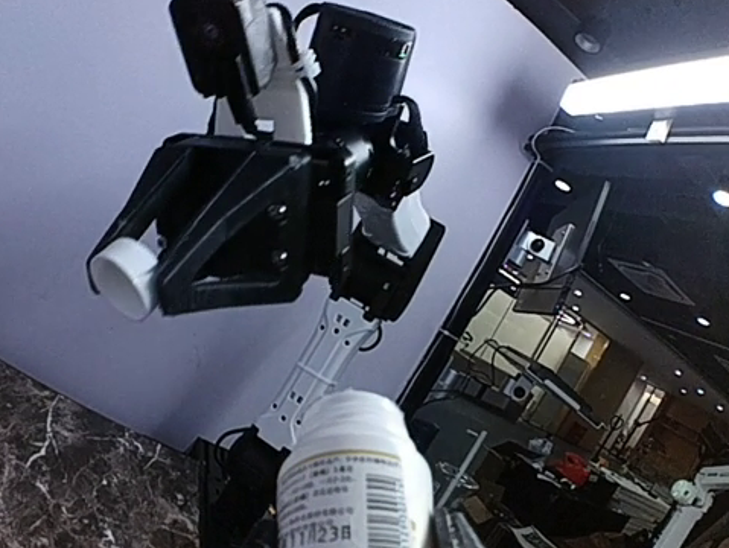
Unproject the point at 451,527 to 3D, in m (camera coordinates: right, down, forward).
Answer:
(0.016, 0.045, 0.085)

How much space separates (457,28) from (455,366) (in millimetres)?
594

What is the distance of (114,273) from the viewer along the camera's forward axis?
174 mm

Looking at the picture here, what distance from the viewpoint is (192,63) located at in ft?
0.658

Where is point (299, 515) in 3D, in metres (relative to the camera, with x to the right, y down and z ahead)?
(-0.011, 0.043, 0.086)

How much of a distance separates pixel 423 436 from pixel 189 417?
0.421 meters

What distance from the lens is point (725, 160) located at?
516 mm

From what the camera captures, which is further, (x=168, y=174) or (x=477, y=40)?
(x=477, y=40)

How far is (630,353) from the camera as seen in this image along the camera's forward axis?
186.42 inches

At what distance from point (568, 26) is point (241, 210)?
109.91 inches

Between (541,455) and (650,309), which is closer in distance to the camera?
(541,455)

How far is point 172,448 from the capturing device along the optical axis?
737 millimetres

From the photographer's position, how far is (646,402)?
462.9 centimetres

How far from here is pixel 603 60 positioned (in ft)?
8.097

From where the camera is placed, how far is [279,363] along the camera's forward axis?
32.83 inches

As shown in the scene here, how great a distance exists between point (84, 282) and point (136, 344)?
12.7cm

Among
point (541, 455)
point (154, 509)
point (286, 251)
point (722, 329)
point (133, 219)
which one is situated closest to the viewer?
point (133, 219)

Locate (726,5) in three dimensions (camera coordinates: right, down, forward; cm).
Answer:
(186.2, -135.1, 197.2)

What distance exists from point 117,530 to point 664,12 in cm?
335.9

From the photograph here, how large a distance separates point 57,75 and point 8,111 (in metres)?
0.096

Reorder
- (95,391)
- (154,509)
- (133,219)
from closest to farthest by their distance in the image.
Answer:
1. (133,219)
2. (154,509)
3. (95,391)

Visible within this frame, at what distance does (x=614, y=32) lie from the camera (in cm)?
244.9

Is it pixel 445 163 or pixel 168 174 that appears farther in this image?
pixel 445 163
